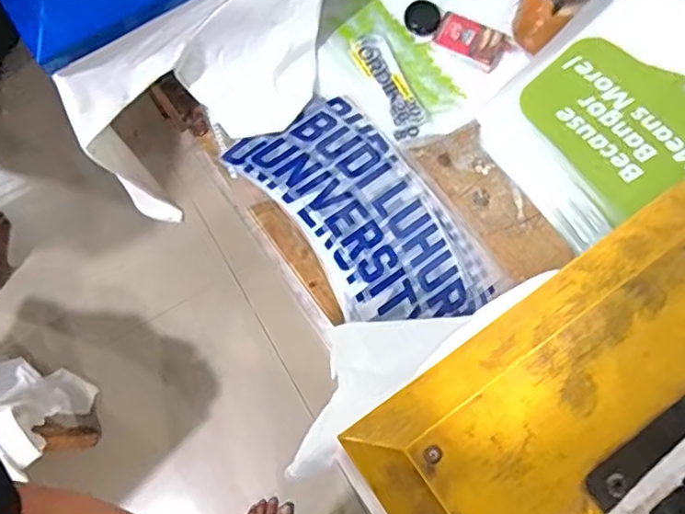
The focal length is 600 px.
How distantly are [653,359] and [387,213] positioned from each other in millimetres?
336

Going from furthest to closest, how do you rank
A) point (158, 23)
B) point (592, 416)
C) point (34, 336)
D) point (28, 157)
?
point (28, 157) → point (34, 336) → point (158, 23) → point (592, 416)

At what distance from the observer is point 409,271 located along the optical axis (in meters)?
0.682

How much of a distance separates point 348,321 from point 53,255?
3.492 feet

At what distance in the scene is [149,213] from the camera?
0.929m

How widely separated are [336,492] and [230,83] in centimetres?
93.2

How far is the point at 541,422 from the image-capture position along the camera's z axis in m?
0.450

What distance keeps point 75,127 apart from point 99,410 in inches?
36.46

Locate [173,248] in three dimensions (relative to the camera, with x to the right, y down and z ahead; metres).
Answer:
(-0.399, -0.019, 1.432)

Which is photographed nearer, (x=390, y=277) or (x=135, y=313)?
(x=390, y=277)

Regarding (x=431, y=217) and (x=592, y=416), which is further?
(x=431, y=217)

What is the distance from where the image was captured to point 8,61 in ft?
5.550

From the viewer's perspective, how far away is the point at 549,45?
26.28 inches

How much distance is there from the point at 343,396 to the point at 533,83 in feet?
1.307

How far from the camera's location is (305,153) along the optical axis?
72.7 cm

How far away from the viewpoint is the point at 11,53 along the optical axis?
5.463 ft

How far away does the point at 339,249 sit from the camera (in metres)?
0.694

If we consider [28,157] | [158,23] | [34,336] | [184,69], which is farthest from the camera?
[28,157]

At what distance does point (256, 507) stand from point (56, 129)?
1068 mm

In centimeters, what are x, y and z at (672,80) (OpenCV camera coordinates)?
(35.5, -19.0, 62.5)

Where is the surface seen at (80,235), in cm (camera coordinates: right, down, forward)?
(-63.5, -5.1, 148.0)

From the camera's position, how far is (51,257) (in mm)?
1465

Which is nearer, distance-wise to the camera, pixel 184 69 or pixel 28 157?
pixel 184 69
